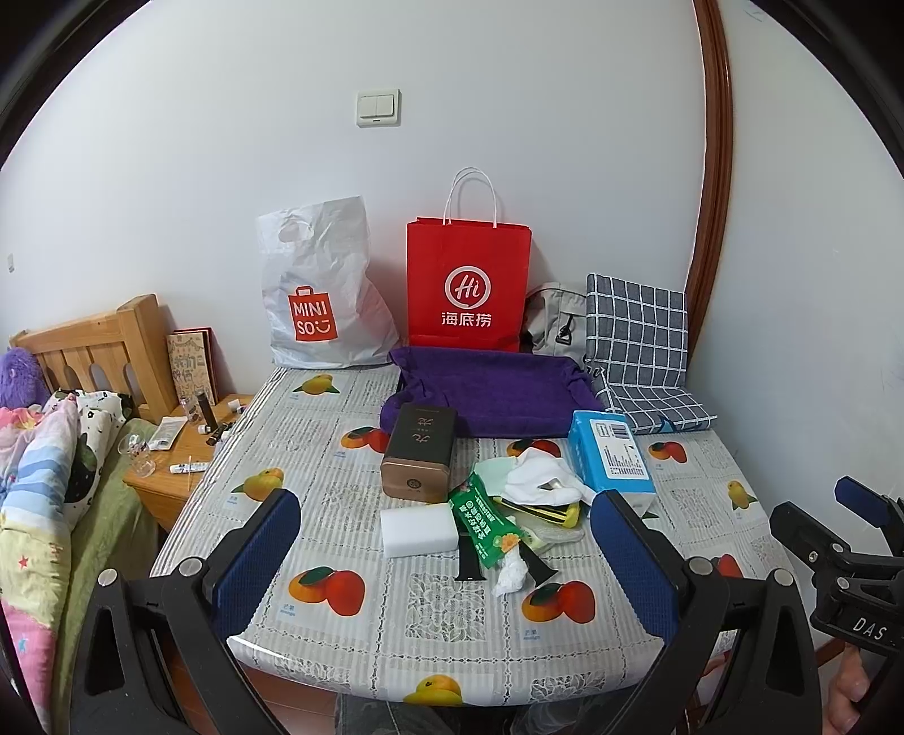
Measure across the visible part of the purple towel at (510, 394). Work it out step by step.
Actual size: about 34.2 cm
Endpoints: (400, 389), (596, 399)
Apparent size = sqrt((596 - 400)^2 + (399 - 389)^2) = 196 px
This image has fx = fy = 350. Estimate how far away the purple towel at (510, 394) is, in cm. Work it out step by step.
Distance = focal length * actual size / apparent size = 350 * 34.2 / 196 = 61.1 cm
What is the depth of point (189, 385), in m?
0.790
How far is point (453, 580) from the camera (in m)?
0.333
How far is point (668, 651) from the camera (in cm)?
4.3
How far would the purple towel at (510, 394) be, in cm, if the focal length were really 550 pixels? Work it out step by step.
Distance = focal length * actual size / apparent size = 550 * 34.2 / 196 = 96.0 cm
